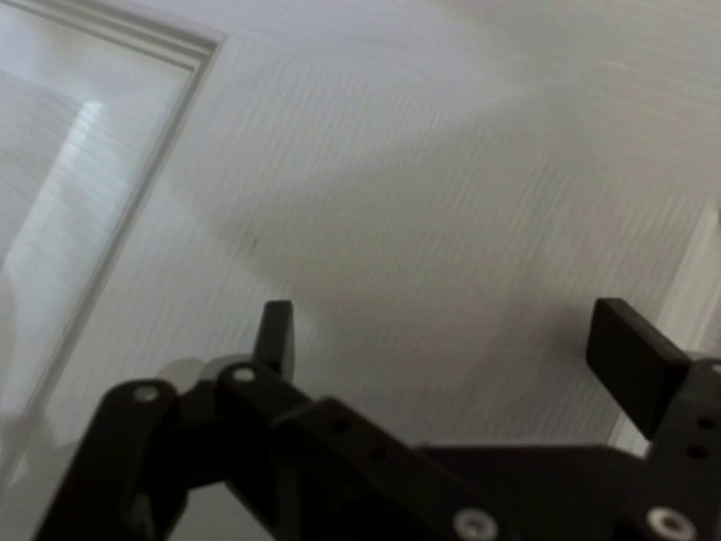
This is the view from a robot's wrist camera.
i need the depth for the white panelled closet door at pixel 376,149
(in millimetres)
191 millimetres
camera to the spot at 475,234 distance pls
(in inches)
7.1 inches
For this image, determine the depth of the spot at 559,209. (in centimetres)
17.7 centimetres
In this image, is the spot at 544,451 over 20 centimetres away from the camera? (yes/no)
no
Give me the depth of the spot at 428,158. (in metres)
0.187 metres
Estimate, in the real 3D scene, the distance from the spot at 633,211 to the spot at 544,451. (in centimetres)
10.6 centimetres
